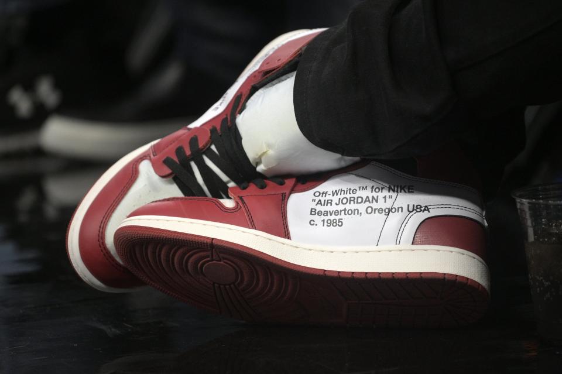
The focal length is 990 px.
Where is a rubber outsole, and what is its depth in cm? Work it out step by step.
Position in the image: (293, 284)
Opposite edges: (117, 252), (483, 311)
Size in pixels = sqrt((483 - 117)^2 + (311 - 252)^2) = 371 px
Actual size: about 29.6 cm
Distance from the camera = focal length * actual size / size in pixels = 990 * 29.6 / 371 = 79.0 cm
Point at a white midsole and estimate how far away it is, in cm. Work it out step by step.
Position in the image: (333, 253)
Opposite edges: (123, 221), (489, 274)
Size in pixels = sqrt((489 - 123)^2 + (274 - 221)^2) = 370 px
Actual size: about 29.4 cm
Distance from the camera = focal length * actual size / size in pixels = 990 * 29.4 / 370 = 78.7 cm
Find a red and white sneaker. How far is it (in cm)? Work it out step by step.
Position in the image: (322, 249)
Opposite edges: (117, 246), (483, 252)
Size in pixels = sqrt((483 - 117)^2 + (252 - 246)^2) = 366 px
Actual size: about 29.5 cm
Distance from the camera = focal length * actual size / size in pixels = 990 * 29.5 / 366 = 79.8 cm
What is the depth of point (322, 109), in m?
0.790
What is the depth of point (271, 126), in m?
0.838
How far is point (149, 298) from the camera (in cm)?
90.3
